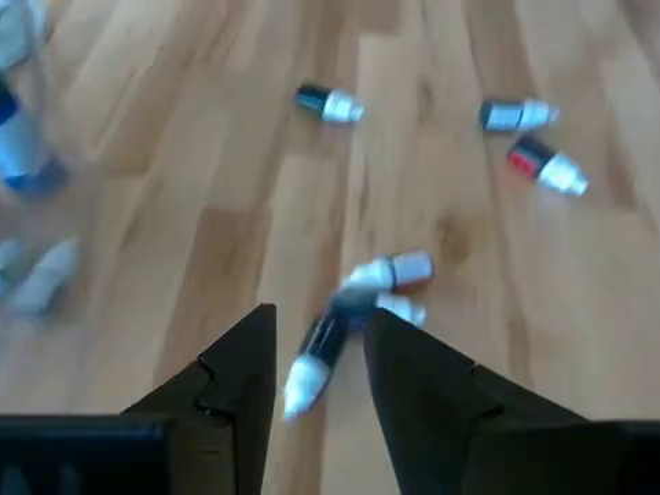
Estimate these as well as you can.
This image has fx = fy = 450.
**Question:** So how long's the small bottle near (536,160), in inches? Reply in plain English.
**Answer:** The estimated length of the small bottle near (536,160) is 1.9 in.

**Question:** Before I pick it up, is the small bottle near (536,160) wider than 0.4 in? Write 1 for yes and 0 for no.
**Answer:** 1

